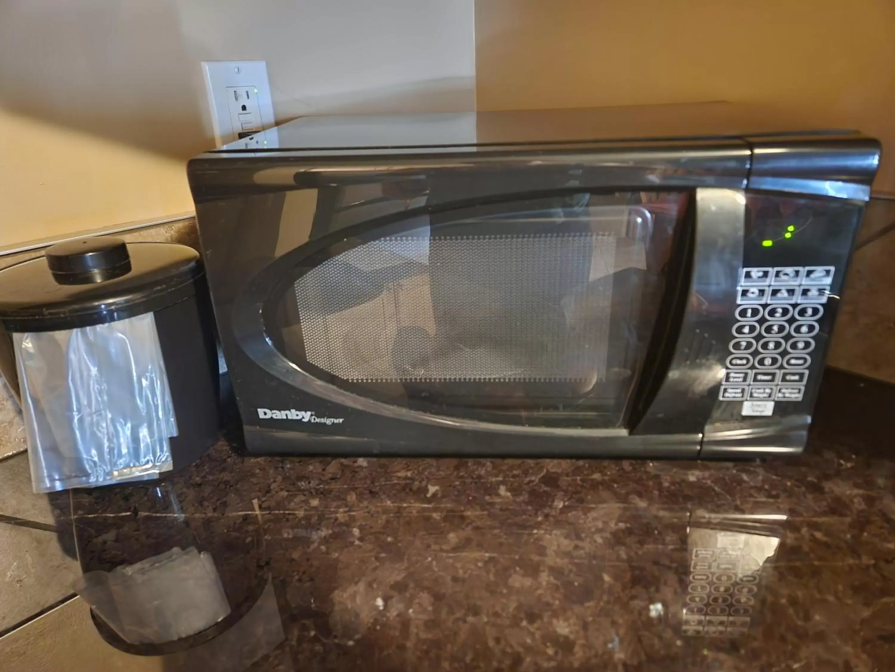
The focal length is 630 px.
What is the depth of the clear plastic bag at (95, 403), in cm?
58.4
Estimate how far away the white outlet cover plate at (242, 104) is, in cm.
80.9
